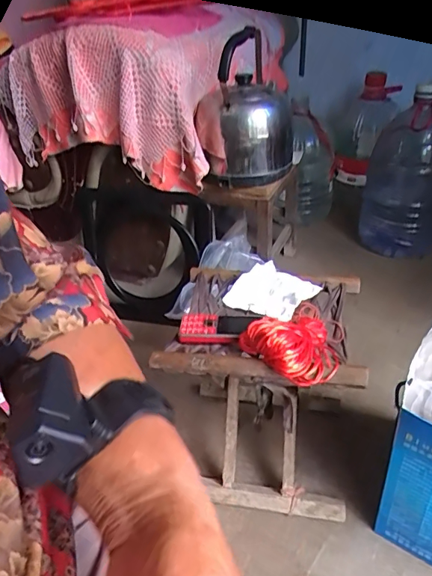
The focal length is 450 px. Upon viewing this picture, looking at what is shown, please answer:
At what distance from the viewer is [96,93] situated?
991mm

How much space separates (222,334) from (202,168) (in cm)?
51.2

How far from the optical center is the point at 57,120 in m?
1.063

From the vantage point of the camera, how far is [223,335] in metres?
0.624

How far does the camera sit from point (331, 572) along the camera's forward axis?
0.651 metres

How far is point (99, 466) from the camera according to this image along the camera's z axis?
0.230 meters

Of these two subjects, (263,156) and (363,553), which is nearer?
(363,553)

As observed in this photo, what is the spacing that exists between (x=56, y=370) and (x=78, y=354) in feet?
0.110

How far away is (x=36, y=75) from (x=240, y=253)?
0.620m

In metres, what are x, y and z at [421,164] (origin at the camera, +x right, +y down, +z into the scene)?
(0.543, -0.325, 1.199)

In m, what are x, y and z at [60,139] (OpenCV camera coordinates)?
(-0.371, -0.355, 1.085)

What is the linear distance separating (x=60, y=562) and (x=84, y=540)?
2.2cm

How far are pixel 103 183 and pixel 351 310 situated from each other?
71.6cm

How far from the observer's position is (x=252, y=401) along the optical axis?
0.926 metres

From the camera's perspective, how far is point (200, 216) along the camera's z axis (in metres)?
1.088

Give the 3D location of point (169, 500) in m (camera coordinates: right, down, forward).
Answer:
(-0.021, 0.094, 0.201)

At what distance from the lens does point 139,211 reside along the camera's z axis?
1.131m

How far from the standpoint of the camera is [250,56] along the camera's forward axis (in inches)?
40.93

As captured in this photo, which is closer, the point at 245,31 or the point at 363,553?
the point at 363,553

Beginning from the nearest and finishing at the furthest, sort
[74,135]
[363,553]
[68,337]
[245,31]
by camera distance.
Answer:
[68,337] < [363,553] < [245,31] < [74,135]

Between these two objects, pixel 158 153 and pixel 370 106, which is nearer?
pixel 158 153

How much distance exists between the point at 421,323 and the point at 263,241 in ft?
1.453

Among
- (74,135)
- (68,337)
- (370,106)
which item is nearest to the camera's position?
(68,337)
